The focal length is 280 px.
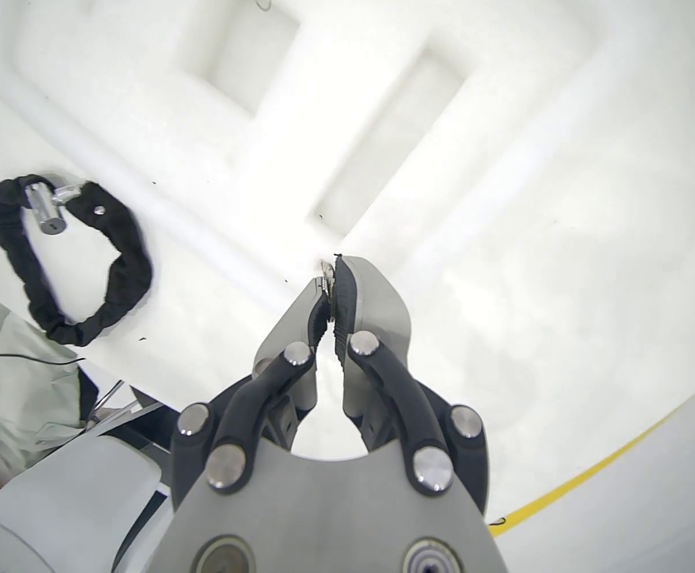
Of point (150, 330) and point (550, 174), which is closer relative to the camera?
point (550, 174)

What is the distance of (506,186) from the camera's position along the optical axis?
0.142 m

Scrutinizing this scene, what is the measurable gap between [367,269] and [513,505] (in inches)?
12.83

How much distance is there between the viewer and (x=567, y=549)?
45.88 inches

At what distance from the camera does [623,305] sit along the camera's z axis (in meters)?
0.166

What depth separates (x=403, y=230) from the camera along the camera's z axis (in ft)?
0.530

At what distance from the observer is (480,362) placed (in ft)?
0.697

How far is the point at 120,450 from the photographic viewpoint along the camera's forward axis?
1.423ft

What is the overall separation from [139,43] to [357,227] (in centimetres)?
15.9

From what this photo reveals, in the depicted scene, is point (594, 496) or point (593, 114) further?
point (594, 496)

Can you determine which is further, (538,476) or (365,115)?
(538,476)

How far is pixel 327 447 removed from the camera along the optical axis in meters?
0.303

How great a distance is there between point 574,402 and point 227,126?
308mm

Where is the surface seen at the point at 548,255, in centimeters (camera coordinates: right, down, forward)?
(12.3, -1.8, 16.6)

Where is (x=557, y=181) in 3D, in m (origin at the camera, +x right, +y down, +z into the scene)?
(0.116, -0.058, 0.147)

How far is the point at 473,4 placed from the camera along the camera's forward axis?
100mm

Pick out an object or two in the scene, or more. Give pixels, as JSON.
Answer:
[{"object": "key", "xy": [327, 270]}]

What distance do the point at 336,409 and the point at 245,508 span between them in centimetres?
23.6
